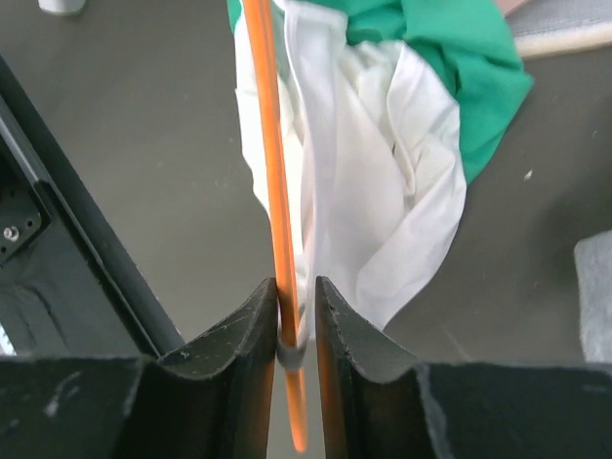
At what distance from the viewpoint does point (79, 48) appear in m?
0.389

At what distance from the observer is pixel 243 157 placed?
0.333m

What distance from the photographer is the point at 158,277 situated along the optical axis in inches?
13.62

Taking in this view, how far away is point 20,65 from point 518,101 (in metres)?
0.484

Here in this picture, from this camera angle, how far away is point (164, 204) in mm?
350

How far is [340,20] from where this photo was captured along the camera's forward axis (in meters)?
0.253

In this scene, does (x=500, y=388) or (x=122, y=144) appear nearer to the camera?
(x=500, y=388)

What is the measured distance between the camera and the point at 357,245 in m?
0.272

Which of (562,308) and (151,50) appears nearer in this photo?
(562,308)

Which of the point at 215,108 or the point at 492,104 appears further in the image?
the point at 215,108

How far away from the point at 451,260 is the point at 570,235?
82 mm

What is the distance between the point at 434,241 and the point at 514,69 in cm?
12.3

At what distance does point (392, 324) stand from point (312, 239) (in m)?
0.105

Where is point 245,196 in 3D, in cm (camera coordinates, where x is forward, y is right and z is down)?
(33.1, -5.2, -2.8)

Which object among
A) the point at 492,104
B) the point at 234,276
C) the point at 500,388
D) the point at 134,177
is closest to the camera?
the point at 500,388

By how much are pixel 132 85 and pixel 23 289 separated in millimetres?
228

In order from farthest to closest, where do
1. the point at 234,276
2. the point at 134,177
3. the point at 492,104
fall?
the point at 134,177
the point at 234,276
the point at 492,104

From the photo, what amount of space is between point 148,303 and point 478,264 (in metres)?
0.286

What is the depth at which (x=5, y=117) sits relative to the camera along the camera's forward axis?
1.340ft

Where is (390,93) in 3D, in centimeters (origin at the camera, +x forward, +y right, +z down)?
(25.5, 5.6, -9.1)

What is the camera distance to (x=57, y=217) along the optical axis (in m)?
0.376

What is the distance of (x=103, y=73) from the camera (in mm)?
379

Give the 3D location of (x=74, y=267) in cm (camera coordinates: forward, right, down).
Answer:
(36.5, -22.3, 3.6)
